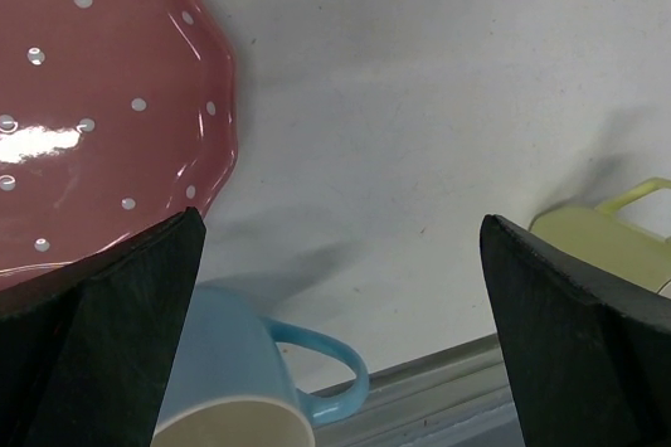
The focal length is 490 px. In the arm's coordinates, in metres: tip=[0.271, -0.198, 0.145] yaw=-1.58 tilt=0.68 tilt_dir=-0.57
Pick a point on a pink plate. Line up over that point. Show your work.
Pink plate: pixel (97, 110)
Where the gripper would land: (251, 124)
Offset right in the image ≈ -0.073 m
Offset up in the image ≈ 0.014 m
Image right, in the arm's axes = (cos(yaw), sin(yaw)) = (cos(-1.58), sin(-1.58)) = (-0.009, -1.000)
Image up, in the arm's axes = (-sin(yaw), cos(yaw)) = (1.000, -0.009)
Move = offset right × image right + offset up × image up = -0.073 × (-0.009, -1.000) + 0.014 × (1.000, -0.009) = (0.015, 0.073) m
Goal = tip + move = (0.271, -0.198) + (0.015, 0.073) = (0.286, -0.125) m
Distance to move = √(0.015² + 0.073²) = 0.075 m
Already lined up (within 0.02 m)? 0.075 ≥ 0.02, so no
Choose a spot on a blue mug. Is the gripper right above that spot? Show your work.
Blue mug: pixel (273, 419)
Where the gripper would land: (251, 124)
Offset right in the image ≈ -0.012 m (as if seen from straight overhead; perspective puts the point's pixel right of the landing spot)
Offset up in the image ≈ -0.130 m
Image right, in the arm's axes = (cos(yaw), sin(yaw)) = (cos(-1.58), sin(-1.58)) = (-0.009, -1.000)
Image up, in the arm's axes = (-sin(yaw), cos(yaw)) = (1.000, -0.009)
Move = offset right × image right + offset up × image up = -0.012 × (-0.009, -1.000) + (-0.130) × (1.000, -0.009) = (-0.130, 0.013) m
Goal = tip + move = (0.271, -0.198) + (-0.130, 0.013) = (0.141, -0.185) m
Distance to move = √((-0.130)² + 0.013²) = 0.131 m
Lined up (within 0.02 m)? 0.131 ≥ 0.02, so no
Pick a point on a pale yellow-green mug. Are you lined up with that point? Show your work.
Pale yellow-green mug: pixel (667, 267)
Where the gripper would land: (251, 124)
Offset right in the image ≈ 0.210 m
Offset up in the image ≈ -0.078 m
Image right, in the arm's axes = (cos(yaw), sin(yaw)) = (cos(-1.58), sin(-1.58)) = (-0.009, -1.000)
Image up, in the arm's axes = (-sin(yaw), cos(yaw)) = (1.000, -0.009)
Move = offset right × image right + offset up × image up = 0.210 × (-0.009, -1.000) + (-0.078) × (1.000, -0.009) = (-0.080, -0.209) m
Goal = tip + move = (0.271, -0.198) + (-0.080, -0.209) = (0.191, -0.407) m
Distance to move = √((-0.080)² + (-0.209)²) = 0.224 m
Lined up (within 0.02 m)? 0.224 ≥ 0.02, so no
